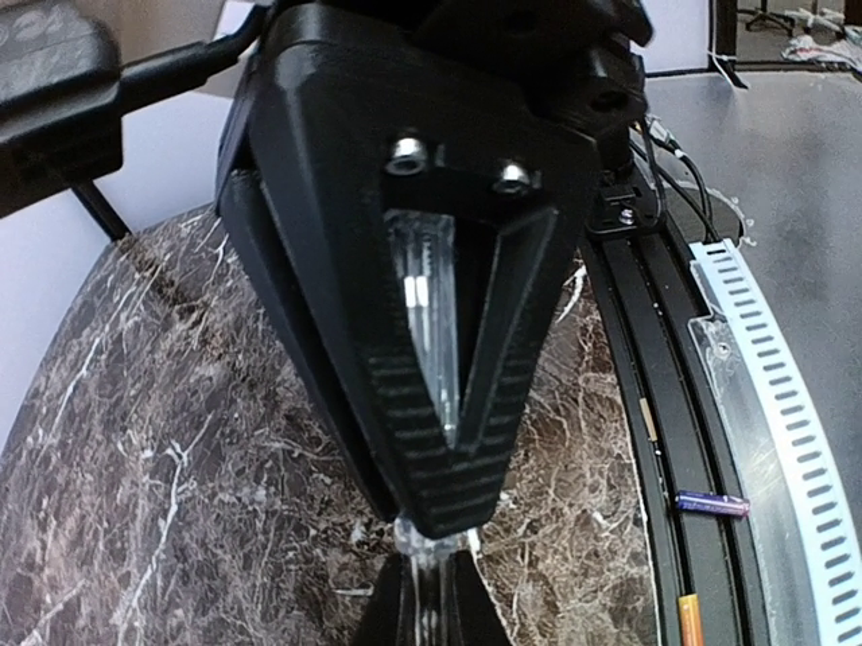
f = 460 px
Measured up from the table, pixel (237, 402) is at 0 cm.
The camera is 26 cm above the table.
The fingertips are 16 cm off the table.
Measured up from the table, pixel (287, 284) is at 21 cm.
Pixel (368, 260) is 22 cm above the table.
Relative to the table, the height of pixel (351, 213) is 23 cm.
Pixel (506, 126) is 22 cm above the table.
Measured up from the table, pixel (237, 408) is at 0 cm.
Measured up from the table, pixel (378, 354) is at 21 cm.
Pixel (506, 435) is 18 cm above the table.
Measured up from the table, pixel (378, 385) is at 21 cm.
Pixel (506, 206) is 21 cm above the table.
